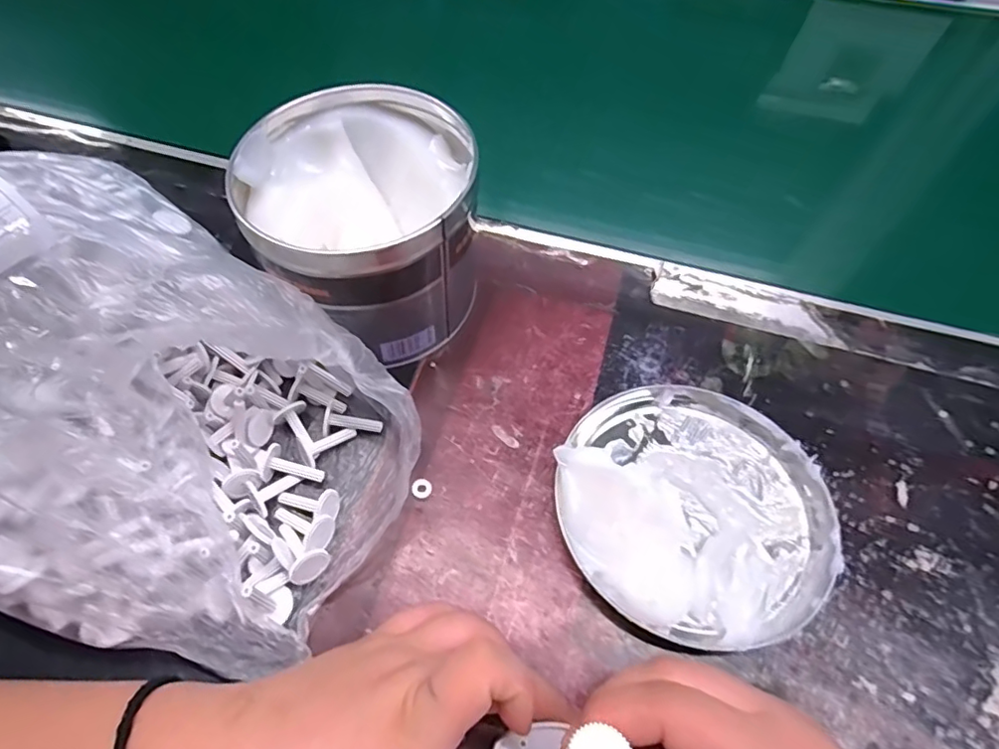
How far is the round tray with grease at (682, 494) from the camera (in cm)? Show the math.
Edge pixels: (556, 518), (837, 518)
Actual size ≈ 13.8 cm
Size in the image = 837 - 556 = 281 px
Focal length ≈ 560 px
Distance from the camera = focal length · actual size / size in the image = 560 · 13.8 / 281 = 27.5 cm
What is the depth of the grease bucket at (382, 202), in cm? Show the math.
Edge pixels: (398, 86), (400, 378)
Actual size ≈ 17.2 cm
Size in the image = √((400 - 398)² + (378 - 86)²) = 292 px
Distance from the camera = focal length · actual size / size in the image = 560 · 17.2 / 292 = 33.0 cm
